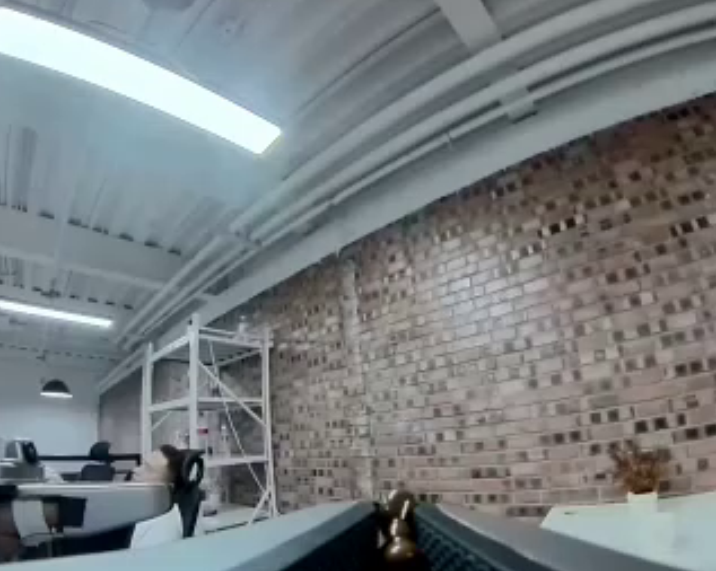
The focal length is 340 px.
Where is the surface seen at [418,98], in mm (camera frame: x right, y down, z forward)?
(257, -856, 1469)

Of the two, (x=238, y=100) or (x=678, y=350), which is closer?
(x=678, y=350)

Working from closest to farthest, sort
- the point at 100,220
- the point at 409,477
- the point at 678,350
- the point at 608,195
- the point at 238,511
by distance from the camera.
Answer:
the point at 678,350 < the point at 608,195 < the point at 409,477 < the point at 238,511 < the point at 100,220

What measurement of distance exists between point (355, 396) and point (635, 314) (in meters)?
1.491

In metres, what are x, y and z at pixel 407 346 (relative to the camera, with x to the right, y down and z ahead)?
(0.261, 0.320, 1.760)

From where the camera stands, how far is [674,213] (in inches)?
41.15

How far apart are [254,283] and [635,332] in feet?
9.321

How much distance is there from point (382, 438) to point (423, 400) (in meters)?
0.336

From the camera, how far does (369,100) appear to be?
6.429ft

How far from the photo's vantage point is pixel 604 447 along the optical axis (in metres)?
0.998

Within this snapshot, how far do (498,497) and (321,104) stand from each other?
2295 millimetres

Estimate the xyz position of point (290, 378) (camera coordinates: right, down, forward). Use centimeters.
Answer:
(-49.5, 65.3, 237.3)

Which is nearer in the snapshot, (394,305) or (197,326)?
(394,305)

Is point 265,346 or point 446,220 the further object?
point 265,346

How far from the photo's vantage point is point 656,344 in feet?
3.225

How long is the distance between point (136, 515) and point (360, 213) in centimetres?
221.7

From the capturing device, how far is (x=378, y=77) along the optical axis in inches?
71.74

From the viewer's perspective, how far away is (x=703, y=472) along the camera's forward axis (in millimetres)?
720

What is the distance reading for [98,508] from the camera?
167 millimetres

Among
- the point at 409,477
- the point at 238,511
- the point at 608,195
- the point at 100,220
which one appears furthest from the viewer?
the point at 100,220

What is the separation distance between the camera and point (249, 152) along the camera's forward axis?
2.380m

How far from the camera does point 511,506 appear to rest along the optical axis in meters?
1.159

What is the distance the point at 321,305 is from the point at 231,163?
3.814ft
